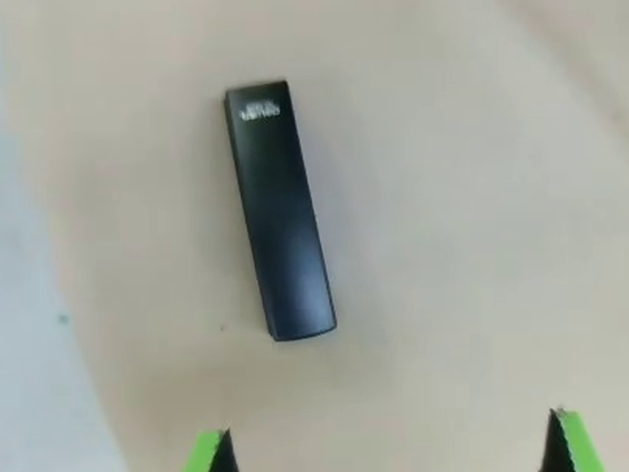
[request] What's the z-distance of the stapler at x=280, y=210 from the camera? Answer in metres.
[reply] 0.233
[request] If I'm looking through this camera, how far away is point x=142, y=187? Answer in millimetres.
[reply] 272
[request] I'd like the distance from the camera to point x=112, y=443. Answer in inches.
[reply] 10.9
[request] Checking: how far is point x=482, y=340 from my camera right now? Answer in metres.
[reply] 0.294
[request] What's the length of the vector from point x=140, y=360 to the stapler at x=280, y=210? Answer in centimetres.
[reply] 11.4
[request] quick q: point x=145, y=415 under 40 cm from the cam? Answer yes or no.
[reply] yes
